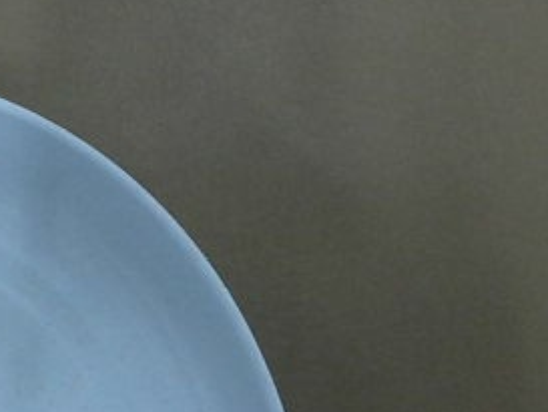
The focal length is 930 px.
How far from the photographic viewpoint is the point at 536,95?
0.27 metres

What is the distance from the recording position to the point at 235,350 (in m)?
0.22

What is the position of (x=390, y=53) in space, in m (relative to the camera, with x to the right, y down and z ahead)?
(0.033, -0.043, 0.263)

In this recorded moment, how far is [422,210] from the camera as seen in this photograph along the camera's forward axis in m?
0.26

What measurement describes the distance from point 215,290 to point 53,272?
0.04m

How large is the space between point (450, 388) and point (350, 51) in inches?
3.66

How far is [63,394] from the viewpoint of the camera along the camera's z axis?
0.23m

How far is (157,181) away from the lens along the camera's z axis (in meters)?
0.25

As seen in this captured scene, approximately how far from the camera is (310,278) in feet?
0.82

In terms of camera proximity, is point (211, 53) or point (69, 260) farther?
point (211, 53)

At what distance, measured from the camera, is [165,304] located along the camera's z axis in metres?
0.23

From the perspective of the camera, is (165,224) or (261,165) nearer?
(165,224)

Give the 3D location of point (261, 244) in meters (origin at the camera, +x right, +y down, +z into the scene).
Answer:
(-0.003, 0.010, 0.251)

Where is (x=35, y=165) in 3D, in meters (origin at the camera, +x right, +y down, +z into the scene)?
(-0.059, -0.010, 0.225)

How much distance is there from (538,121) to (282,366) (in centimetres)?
9.8

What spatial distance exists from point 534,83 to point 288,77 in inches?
2.71

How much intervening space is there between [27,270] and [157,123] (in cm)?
5.3

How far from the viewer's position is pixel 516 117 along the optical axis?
0.26 meters

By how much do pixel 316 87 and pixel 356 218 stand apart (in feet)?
0.12

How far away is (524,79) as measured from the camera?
0.27 m

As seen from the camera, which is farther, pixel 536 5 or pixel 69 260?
pixel 536 5
